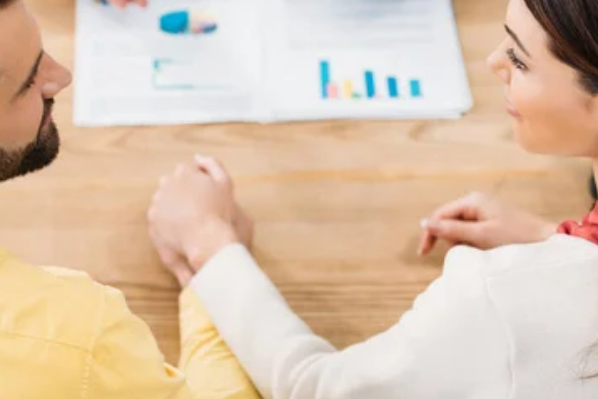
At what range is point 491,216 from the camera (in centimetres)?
138

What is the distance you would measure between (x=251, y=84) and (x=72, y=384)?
597mm

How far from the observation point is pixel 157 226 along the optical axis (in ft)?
4.43

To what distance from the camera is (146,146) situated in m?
1.44

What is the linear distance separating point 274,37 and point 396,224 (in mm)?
328

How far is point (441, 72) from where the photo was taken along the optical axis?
4.98 feet

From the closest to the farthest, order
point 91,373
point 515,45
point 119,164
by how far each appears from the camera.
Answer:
point 91,373
point 515,45
point 119,164

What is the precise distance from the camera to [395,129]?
1.47 m

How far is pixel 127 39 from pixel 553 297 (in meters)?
0.71

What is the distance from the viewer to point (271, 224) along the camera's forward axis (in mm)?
1388

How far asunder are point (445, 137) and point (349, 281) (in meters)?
0.25

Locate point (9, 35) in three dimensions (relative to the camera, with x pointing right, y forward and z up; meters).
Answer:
(-0.27, 1.05, 0.15)

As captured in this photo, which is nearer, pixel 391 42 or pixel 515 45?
pixel 515 45

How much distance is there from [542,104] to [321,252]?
0.33m

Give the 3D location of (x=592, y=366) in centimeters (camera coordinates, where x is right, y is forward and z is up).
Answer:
(27, 108, -15)

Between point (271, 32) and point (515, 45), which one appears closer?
point (515, 45)

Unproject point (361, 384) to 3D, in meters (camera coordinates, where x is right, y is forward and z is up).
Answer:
(0.06, 1.18, -0.19)

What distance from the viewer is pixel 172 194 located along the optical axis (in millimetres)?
1368

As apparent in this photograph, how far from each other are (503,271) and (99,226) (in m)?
0.51

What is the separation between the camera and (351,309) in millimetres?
1327

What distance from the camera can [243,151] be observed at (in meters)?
1.45

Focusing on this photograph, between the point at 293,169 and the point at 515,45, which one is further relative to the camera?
the point at 293,169

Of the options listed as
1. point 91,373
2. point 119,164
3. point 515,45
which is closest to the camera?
point 91,373
